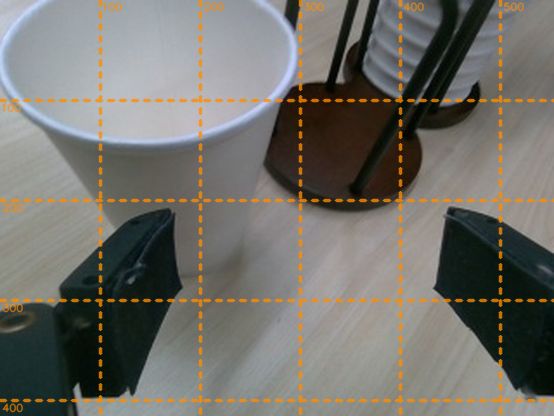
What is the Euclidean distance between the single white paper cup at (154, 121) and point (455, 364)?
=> Approximately 18.1 centimeters.
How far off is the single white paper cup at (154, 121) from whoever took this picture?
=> Roughly 17.2 centimeters from the viewpoint.
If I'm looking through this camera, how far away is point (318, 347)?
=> That's 17.3 centimeters.
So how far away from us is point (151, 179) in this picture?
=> 9.8 centimeters.
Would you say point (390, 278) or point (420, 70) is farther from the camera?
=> Point (390, 278) is deeper.
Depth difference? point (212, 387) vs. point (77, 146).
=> About 6.0 centimeters further away.
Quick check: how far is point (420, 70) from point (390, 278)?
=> Close to 10.5 centimeters.
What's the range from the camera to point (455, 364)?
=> I'd estimate 17.7 centimeters.
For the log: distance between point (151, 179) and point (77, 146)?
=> Around 2.2 centimeters.
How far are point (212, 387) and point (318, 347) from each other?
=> Just about 5.0 centimeters.
